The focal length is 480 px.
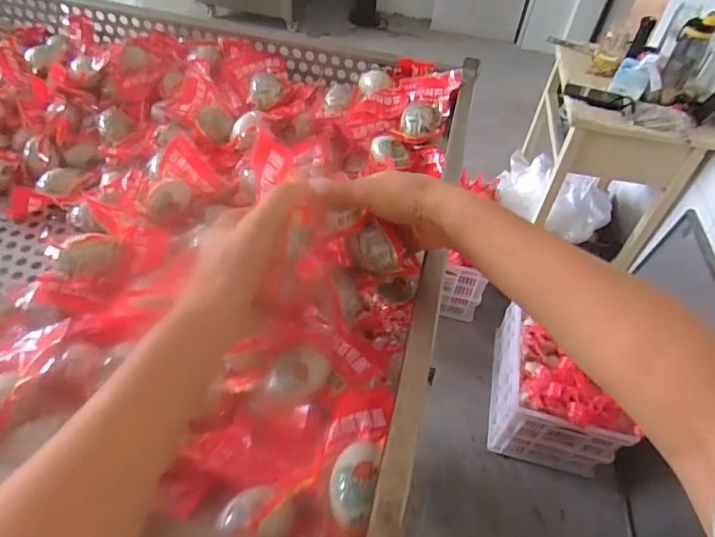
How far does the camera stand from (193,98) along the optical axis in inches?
26.04

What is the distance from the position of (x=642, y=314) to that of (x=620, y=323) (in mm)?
12

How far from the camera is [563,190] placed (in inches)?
64.40

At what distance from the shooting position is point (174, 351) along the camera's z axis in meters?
0.251

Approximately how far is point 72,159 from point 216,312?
0.531 metres

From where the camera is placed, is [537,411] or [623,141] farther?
[623,141]

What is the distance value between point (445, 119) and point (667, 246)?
1186 millimetres

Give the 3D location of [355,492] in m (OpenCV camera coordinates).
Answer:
(-0.001, 0.144, 0.311)

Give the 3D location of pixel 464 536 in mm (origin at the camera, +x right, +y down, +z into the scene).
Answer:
(272, 683, 1233)

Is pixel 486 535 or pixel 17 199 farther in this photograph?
pixel 486 535

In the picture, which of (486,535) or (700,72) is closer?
(486,535)

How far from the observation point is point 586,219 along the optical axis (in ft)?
5.271

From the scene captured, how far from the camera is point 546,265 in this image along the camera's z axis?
0.312 metres

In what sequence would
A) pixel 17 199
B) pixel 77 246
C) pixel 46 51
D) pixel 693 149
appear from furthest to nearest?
pixel 693 149 → pixel 46 51 → pixel 17 199 → pixel 77 246

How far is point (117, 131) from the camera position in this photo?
669 millimetres

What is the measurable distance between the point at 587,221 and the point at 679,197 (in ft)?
0.849

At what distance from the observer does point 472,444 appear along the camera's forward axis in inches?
56.19

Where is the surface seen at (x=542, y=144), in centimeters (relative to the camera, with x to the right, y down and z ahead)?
(70.8, -47.3, 185.4)

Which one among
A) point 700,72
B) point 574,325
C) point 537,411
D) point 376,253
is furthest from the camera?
point 700,72

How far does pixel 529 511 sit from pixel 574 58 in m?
1.412

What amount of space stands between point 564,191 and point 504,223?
1.456 meters

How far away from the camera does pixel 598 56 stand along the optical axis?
149.9 centimetres

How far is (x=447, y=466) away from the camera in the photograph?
1.398 metres
